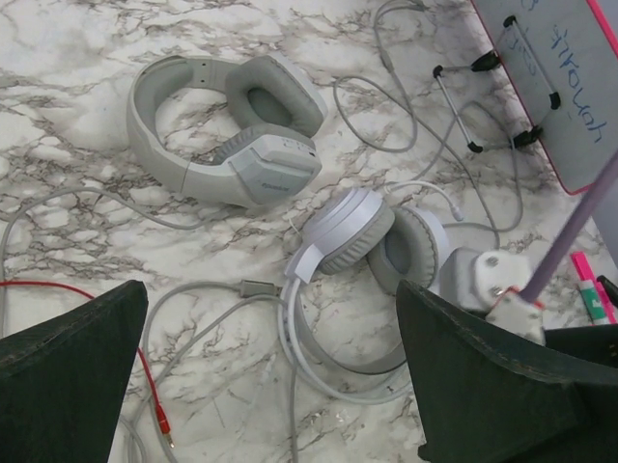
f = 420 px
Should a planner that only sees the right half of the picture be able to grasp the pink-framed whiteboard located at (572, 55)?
yes
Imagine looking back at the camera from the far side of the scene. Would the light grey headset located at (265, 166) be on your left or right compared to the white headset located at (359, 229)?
right
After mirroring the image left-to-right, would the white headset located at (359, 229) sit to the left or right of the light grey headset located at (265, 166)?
left
